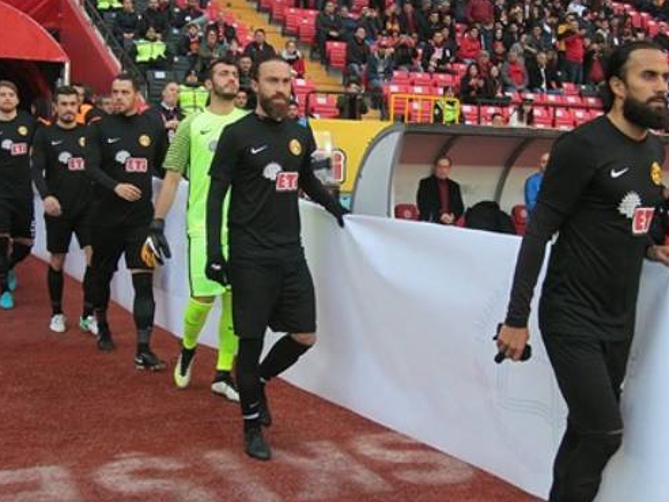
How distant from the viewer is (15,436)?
5203mm

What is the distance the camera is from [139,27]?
17607 millimetres

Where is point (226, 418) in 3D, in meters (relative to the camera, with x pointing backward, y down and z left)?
(-5.67, 0.99, 0.64)

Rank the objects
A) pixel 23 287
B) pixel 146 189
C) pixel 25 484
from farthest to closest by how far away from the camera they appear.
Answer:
1. pixel 23 287
2. pixel 146 189
3. pixel 25 484

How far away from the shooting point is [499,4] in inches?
1026

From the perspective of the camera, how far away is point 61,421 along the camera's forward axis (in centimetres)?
551

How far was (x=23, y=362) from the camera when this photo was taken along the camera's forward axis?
6.89 meters

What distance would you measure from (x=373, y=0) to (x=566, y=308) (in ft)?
72.2

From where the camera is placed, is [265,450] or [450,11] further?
[450,11]

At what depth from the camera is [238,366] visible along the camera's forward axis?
5.04m

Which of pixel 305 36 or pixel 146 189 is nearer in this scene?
pixel 146 189

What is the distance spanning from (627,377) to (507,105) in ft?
51.4

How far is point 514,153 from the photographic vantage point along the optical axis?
13.0 metres

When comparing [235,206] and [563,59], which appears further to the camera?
[563,59]

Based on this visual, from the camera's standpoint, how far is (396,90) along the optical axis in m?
18.4

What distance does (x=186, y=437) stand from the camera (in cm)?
529

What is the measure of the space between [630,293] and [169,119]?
8969mm

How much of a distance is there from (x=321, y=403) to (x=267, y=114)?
2.04 meters

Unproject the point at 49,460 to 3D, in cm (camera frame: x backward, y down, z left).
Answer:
(-482, 106, 145)

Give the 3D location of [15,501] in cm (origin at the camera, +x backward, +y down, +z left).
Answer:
(-424, 112, 143)

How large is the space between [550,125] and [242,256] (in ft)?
49.1

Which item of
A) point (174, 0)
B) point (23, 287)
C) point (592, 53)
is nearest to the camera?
point (23, 287)

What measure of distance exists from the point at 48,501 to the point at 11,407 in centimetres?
165
